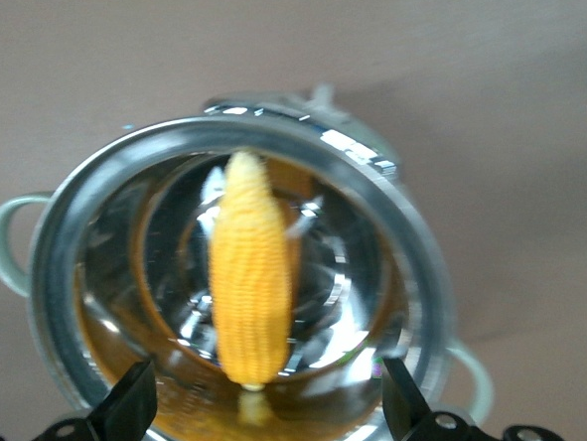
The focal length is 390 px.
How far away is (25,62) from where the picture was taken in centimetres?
32.6

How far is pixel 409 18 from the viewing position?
0.28 meters

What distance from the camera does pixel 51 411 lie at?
42.5cm

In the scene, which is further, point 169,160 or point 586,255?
point 586,255

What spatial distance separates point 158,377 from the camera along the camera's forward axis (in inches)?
9.37

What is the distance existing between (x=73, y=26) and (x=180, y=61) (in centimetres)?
9.3

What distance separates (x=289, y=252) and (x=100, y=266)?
107mm

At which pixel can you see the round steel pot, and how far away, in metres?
(413, 255), 0.179 metres

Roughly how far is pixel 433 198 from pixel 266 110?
188 mm

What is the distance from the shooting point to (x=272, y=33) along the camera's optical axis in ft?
0.97

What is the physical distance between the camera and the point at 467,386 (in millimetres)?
353

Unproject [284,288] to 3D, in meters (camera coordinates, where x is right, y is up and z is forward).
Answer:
(-0.005, -0.039, 0.218)

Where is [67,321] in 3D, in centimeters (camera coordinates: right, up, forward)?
(-12.2, -5.4, 20.6)

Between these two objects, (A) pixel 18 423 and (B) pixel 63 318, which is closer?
(B) pixel 63 318

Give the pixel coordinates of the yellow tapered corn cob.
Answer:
(249, 289)

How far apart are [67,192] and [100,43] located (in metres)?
0.19

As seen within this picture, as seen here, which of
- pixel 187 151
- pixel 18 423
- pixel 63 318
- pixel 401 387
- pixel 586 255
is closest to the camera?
pixel 401 387

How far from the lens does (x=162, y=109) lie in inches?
12.69

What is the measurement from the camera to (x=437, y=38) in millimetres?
280
